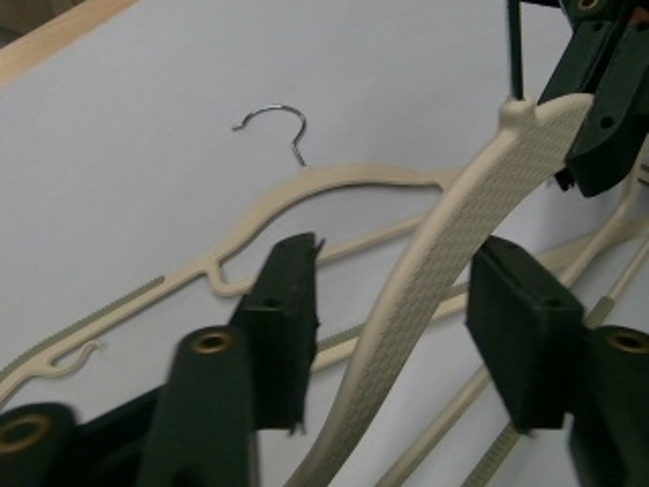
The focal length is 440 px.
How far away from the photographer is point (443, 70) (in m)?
0.35

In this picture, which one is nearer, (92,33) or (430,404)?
(430,404)

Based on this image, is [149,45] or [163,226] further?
[149,45]

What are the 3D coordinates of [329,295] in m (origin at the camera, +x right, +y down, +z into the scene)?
(0.003, 0.028, 0.238)

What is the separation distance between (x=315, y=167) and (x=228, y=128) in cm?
7.9

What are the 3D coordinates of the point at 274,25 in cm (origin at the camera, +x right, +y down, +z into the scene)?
(-4.6, -20.5, 41.5)

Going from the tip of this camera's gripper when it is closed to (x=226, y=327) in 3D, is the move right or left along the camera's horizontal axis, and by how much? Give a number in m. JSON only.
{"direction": "left", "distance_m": 0.033}

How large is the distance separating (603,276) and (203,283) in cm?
22.0

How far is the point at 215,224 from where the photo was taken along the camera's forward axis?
274mm

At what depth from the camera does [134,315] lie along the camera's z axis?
9.45 inches

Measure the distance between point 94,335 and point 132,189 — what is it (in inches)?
4.15

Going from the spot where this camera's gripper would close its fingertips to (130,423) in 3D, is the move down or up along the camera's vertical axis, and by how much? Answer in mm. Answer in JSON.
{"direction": "down", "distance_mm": 21}

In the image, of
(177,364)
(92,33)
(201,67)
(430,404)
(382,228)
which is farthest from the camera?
(92,33)

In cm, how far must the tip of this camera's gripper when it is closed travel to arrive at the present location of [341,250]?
13.7

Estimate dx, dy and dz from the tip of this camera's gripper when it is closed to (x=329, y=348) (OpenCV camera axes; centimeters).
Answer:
(-1.3, 4.3, 10.0)

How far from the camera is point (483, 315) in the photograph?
0.09m

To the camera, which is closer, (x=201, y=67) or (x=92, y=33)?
(x=201, y=67)

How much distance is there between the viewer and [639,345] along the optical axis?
6.6 cm

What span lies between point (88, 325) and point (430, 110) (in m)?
0.26

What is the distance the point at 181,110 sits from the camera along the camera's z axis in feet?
1.13

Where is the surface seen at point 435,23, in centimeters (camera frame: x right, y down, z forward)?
(10.2, -20.3, 40.0)

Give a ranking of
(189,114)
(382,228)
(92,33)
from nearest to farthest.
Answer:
(382,228)
(189,114)
(92,33)

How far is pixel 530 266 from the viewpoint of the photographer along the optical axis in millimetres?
85

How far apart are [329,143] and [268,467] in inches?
8.23

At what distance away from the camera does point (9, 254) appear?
271mm

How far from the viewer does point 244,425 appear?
0.185 feet

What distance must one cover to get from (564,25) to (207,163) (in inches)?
13.20
